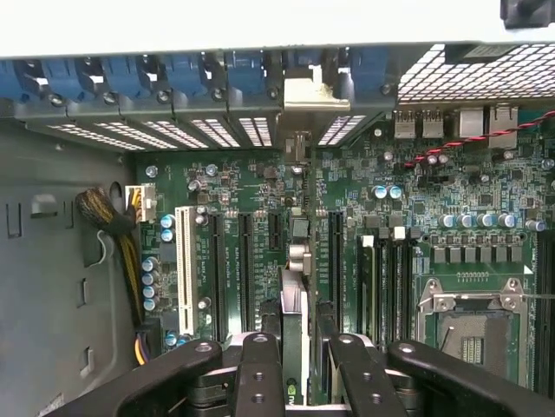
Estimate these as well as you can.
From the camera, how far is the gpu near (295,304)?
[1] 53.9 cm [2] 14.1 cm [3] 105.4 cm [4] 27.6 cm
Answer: 2
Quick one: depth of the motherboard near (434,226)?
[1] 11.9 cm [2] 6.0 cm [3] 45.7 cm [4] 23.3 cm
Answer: 4
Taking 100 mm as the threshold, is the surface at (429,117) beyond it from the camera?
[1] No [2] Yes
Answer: 2
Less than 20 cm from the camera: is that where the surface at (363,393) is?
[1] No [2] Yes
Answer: 2
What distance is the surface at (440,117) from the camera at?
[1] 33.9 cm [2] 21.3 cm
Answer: 2
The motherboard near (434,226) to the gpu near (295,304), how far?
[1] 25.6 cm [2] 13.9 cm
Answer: 2
